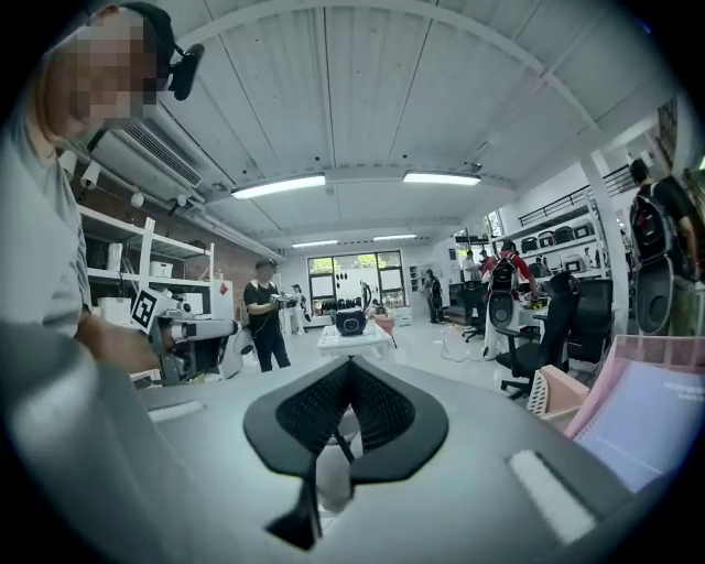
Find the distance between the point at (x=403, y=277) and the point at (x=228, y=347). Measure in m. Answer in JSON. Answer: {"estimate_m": 4.33}
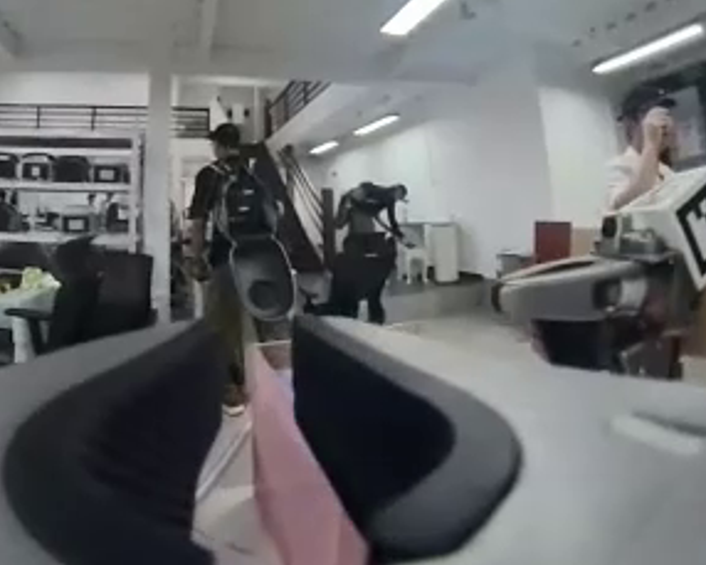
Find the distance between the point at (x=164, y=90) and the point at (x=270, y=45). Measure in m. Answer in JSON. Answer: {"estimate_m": 1.13}
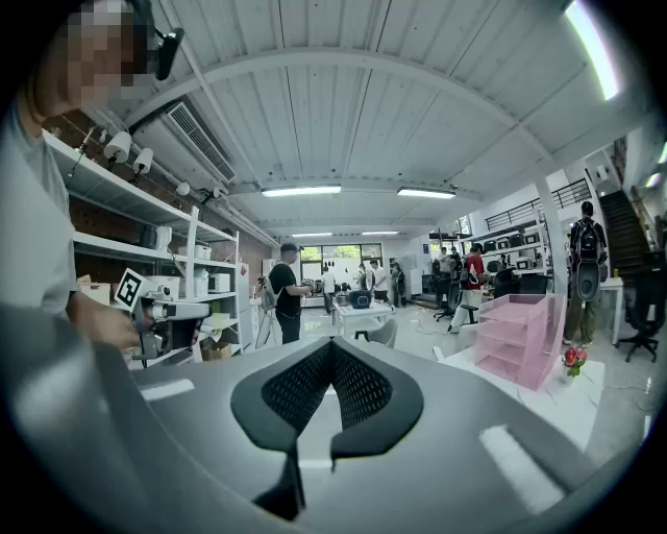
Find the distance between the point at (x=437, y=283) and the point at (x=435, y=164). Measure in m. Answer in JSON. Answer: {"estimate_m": 2.44}
